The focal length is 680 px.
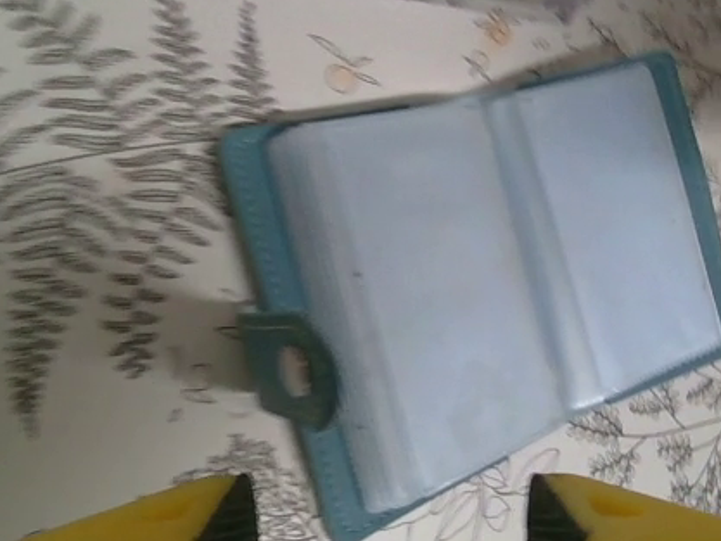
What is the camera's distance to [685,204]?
0.709 feet

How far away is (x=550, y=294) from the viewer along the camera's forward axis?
7.62 inches

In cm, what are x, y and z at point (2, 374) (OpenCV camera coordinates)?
(-7.1, 2.0, 13.5)

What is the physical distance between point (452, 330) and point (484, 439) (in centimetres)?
3.0

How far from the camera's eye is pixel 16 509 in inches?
5.24

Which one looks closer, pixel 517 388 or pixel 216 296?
pixel 216 296

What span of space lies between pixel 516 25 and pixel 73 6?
136 mm

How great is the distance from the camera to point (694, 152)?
21.9 centimetres

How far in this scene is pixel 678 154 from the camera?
0.710 ft

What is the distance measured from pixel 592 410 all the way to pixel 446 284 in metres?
0.066

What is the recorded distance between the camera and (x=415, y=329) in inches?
6.73

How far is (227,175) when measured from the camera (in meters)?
0.160

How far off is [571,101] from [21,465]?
174mm

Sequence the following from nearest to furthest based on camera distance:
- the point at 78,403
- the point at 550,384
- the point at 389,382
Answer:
the point at 78,403 < the point at 389,382 < the point at 550,384

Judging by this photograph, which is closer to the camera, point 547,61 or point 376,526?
point 376,526

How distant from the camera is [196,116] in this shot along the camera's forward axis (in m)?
0.161

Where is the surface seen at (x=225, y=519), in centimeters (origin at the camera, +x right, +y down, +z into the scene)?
(-1.6, 2.9, 7.9)

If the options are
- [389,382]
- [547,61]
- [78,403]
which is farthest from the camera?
[547,61]

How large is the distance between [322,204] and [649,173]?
0.374ft

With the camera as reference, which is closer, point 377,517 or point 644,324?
point 377,517

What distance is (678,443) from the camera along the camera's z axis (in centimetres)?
23.3

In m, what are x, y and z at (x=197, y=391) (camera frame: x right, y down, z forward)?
(-0.037, 0.027, 0.153)
